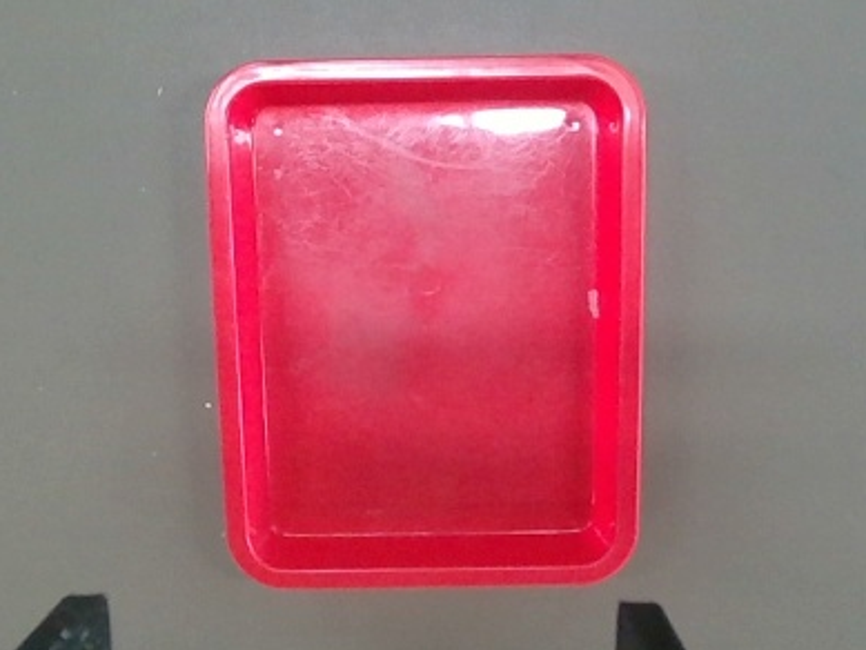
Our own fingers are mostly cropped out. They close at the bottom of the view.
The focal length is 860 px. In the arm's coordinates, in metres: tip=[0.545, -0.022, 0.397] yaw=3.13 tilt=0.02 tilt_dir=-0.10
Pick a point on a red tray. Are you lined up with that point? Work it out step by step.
Red tray: pixel (424, 328)
Going straight down, the gripper lands at: (417, 327)
Gap right in the picture ≈ 0.005 m
Gap up in the picture ≈ 0.000 m
Picture right, in the arm's axes = (cos(yaw), sin(yaw)) = (cos(3.13), sin(3.13)) = (-1.000, 0.012)
Picture up, in the arm's axes = (-sin(yaw), cos(yaw)) = (-0.012, -1.000)
Move = gap right × picture right + gap up × picture up = 0.005 × (-1.000, 0.012) + 0.000 × (-0.012, -1.000) = (-0.005, 0.000) m
Goal = tip + move = (0.545, -0.022) + (-0.005, 0.000) = (0.540, -0.022) m
Distance to move = √((-0.005)² + 0.000²) = 0.005 m
Lined up (within 0.02 m)? 0.005 < 0.02, so yes
